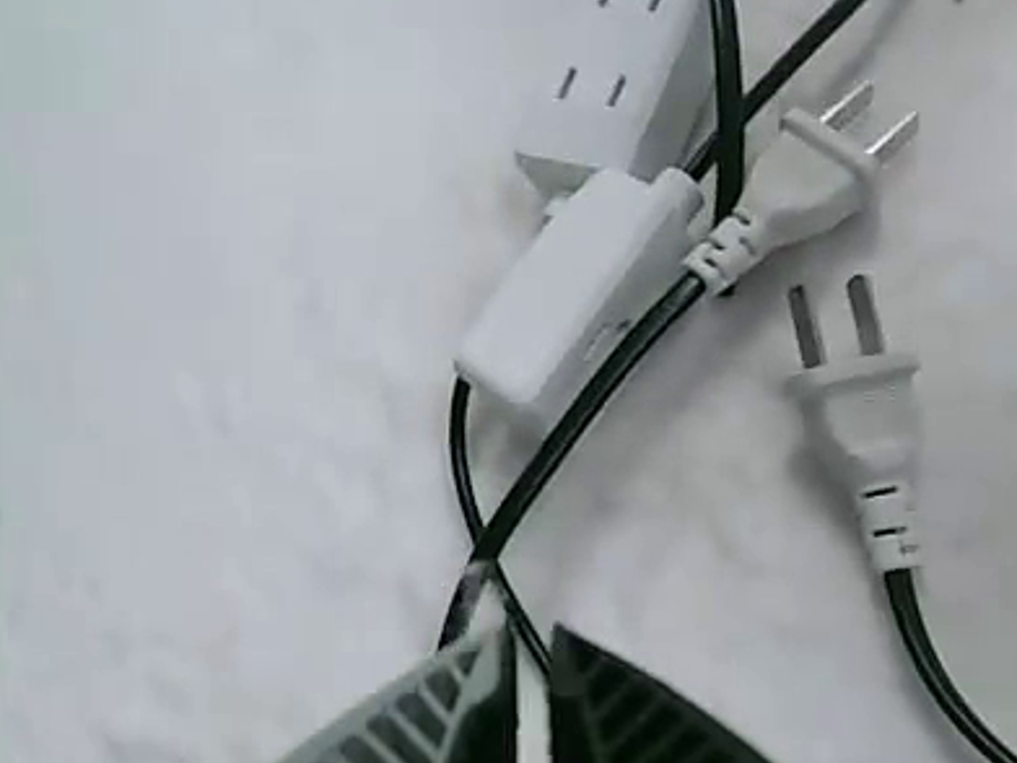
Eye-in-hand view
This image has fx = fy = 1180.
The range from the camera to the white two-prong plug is twenty centimetres.
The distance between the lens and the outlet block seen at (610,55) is twenty-two centimetres.
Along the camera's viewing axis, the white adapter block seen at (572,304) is nineteen centimetres out.
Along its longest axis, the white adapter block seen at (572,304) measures five centimetres.
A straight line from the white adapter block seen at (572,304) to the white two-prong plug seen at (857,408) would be five centimetres long.
